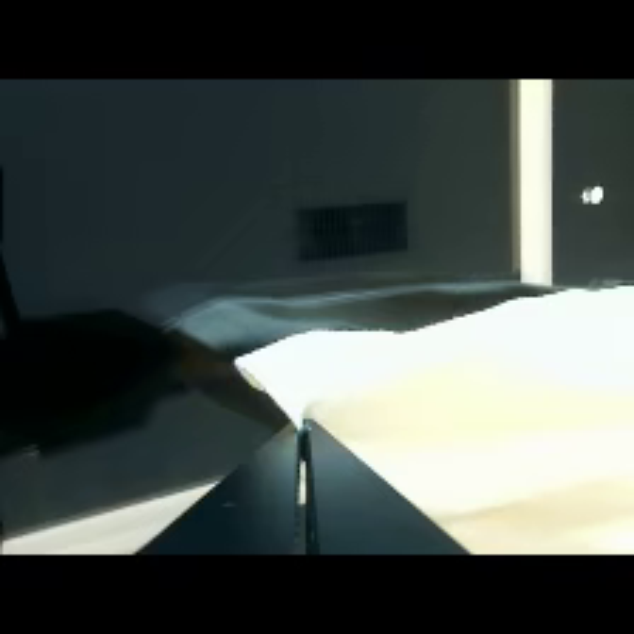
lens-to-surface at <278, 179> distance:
8.7 in.
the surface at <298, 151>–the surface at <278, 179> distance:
0.5 in.
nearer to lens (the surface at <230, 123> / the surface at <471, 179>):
The surface at <230, 123>.
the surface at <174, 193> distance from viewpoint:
8.1 in.
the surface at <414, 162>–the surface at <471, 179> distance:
1.0 in.
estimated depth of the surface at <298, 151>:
8.7 in.
